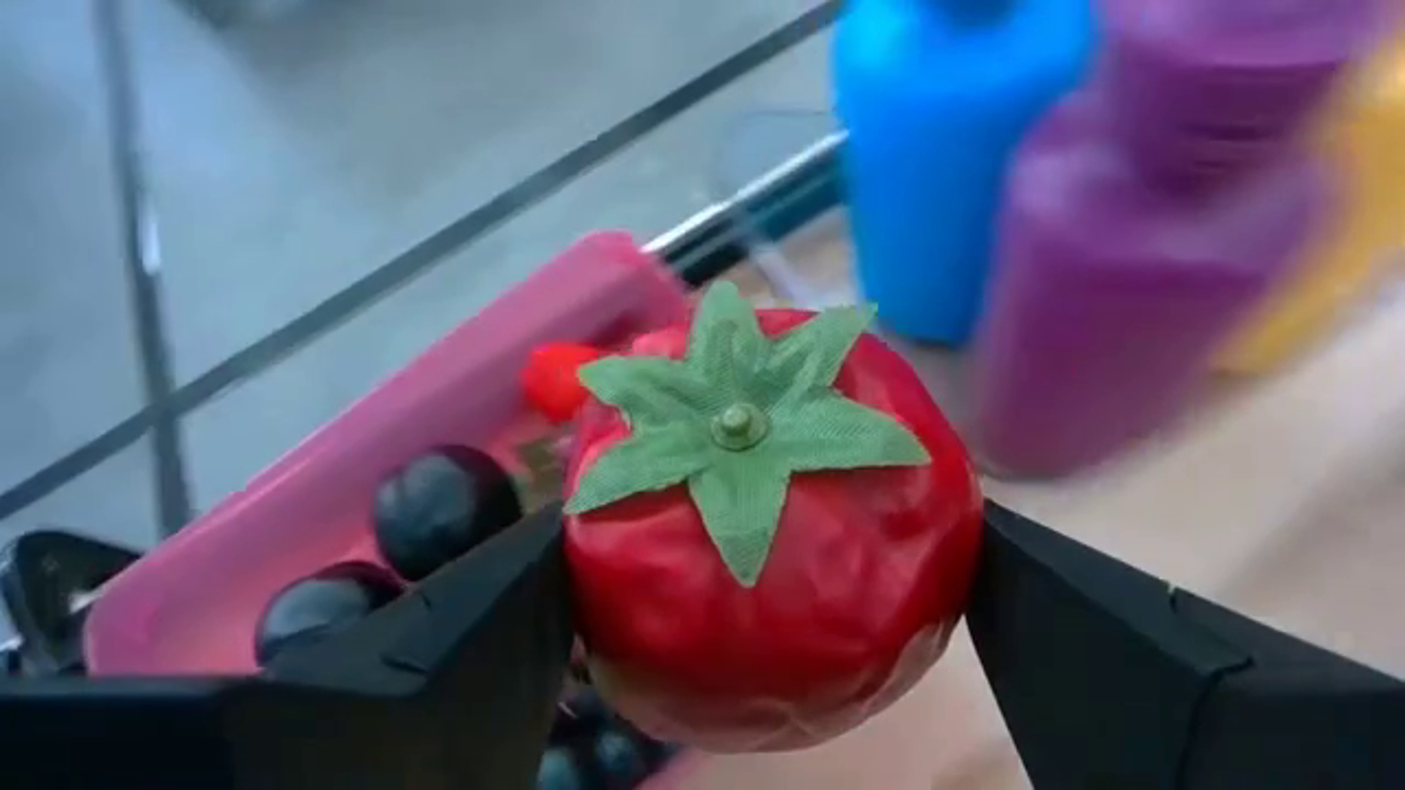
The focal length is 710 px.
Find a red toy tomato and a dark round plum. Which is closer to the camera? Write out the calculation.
Red toy tomato: at (762, 635), depth ≈ 7.9 cm
Dark round plum: at (446, 501), depth ≈ 27.3 cm
Depths: 7.9 < 27.3
Answer: red toy tomato
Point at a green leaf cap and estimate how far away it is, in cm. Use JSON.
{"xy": [738, 415], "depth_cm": 8.8}
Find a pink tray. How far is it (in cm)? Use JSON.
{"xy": [178, 611], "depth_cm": 28.2}
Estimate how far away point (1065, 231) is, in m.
0.179
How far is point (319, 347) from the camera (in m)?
1.567
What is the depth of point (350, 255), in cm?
167.9
